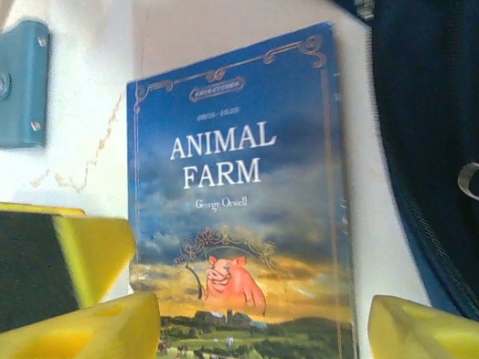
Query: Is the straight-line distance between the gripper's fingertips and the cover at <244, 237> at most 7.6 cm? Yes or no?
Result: no
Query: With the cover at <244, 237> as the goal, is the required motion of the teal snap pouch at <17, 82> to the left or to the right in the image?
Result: right
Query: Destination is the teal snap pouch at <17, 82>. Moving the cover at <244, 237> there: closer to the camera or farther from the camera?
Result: farther
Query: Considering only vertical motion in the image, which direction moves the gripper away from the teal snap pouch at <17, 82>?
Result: down
